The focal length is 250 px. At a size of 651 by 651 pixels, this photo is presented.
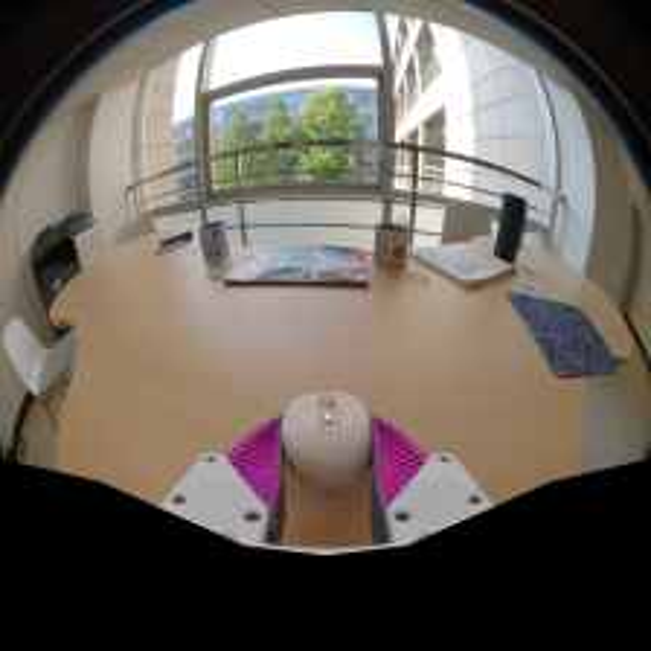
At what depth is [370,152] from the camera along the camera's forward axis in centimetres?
146.7

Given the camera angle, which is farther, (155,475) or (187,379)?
(187,379)

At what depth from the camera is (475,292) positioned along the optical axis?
1.448 feet

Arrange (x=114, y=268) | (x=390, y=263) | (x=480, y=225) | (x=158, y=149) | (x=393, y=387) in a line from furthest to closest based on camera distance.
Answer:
(x=158, y=149) → (x=480, y=225) → (x=114, y=268) → (x=390, y=263) → (x=393, y=387)

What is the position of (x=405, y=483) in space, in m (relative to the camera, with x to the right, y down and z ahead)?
(0.030, 0.060, 0.078)

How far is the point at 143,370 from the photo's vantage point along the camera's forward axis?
281mm

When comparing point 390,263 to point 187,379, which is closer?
point 187,379

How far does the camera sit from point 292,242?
1.963 meters

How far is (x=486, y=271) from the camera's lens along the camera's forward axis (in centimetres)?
50.3

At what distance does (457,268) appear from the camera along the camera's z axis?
0.505 m

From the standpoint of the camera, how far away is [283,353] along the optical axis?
1.031 ft

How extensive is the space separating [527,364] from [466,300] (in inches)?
6.87

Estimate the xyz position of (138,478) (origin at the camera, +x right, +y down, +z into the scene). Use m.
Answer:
(-0.186, 0.152, 0.158)

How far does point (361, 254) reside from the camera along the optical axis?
1.873 feet

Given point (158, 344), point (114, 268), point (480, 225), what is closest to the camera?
point (158, 344)

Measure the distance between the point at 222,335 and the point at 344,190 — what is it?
1706mm

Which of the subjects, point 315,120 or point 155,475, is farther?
point 315,120

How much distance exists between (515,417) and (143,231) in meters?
1.958

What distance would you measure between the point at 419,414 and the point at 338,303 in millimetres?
225

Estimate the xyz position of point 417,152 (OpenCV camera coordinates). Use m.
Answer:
(0.615, -1.161, 1.340)

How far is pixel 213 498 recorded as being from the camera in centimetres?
6.5

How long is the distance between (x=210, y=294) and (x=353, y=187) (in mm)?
1598

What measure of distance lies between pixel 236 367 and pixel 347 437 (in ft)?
0.705
